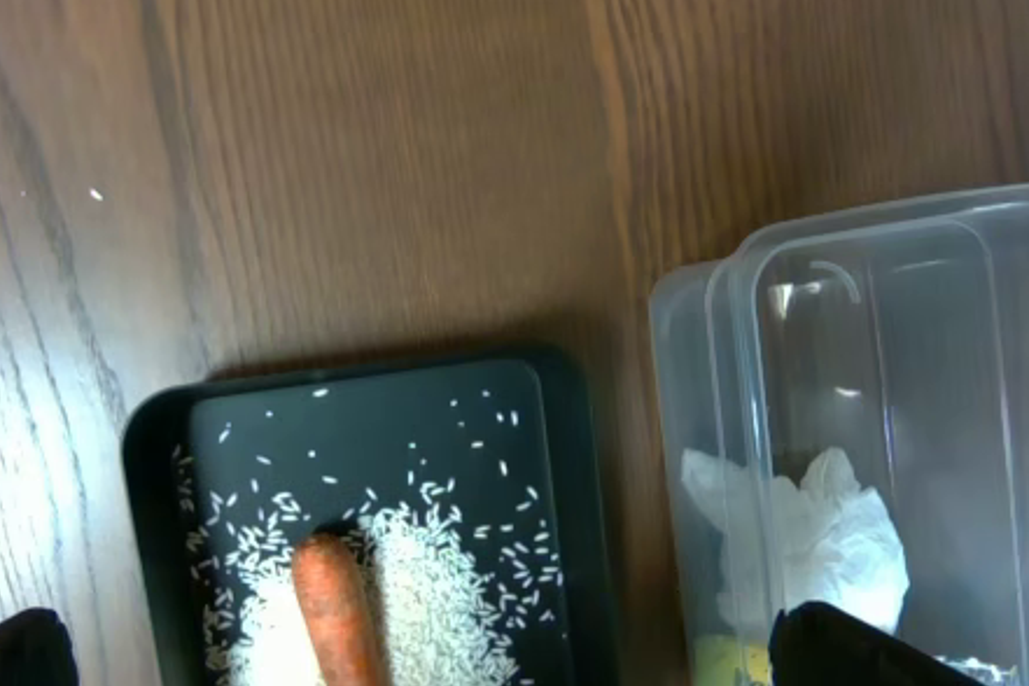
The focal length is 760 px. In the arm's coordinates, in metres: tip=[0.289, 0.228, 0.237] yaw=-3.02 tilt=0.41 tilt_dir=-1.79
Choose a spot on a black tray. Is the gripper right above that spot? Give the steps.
Black tray: at (383, 425)
Going straight down, the gripper lands at: (337, 414)
Gap right in the picture ≈ 0.021 m
Gap up in the picture ≈ -0.006 m
Picture right, in the arm's axes = (cos(yaw), sin(yaw)) = (cos(-3.02), sin(-3.02)) = (-0.993, -0.121)
Picture up, in the arm's axes = (-sin(yaw), cos(yaw)) = (0.121, -0.993)
Move = gap right × picture right + gap up × picture up = 0.021 × (-0.993, -0.121) + (-0.006) × (0.121, -0.993) = (-0.022, 0.003) m
Goal = tip + move = (0.289, 0.228) + (-0.022, 0.003) = (0.267, 0.231) m
Length of the move = √((-0.022)² + 0.003²) = 0.022 m
Lined up (within 0.02 m)? 0.022 ≥ 0.02, so no
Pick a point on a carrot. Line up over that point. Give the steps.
Carrot: at (327, 577)
Going straight down, the gripper lands at: (337, 414)
Gap right in the picture ≈ -0.004 m
Gap up in the picture ≈ -0.067 m
Picture right, in the arm's axes = (cos(yaw), sin(yaw)) = (cos(-3.02), sin(-3.02)) = (-0.993, -0.121)
Picture up, in the arm's axes = (-sin(yaw), cos(yaw)) = (0.121, -0.993)
Move = gap right × picture right + gap up × picture up = -0.004 × (-0.993, -0.121) + (-0.067) × (0.121, -0.993) = (-0.004, 0.067) m
Goal = tip + move = (0.289, 0.228) + (-0.004, 0.067) = (0.285, 0.295) m
Length of the move = √((-0.004)² + 0.067²) = 0.067 m
Lined up before moving (within 0.02 m)? 0.067 ≥ 0.02, so no
